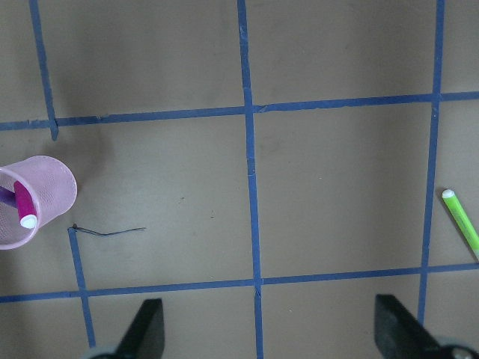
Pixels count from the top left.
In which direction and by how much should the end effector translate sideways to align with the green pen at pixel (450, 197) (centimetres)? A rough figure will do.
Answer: Right: 26 cm
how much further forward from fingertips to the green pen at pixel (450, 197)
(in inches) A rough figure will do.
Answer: 12 in
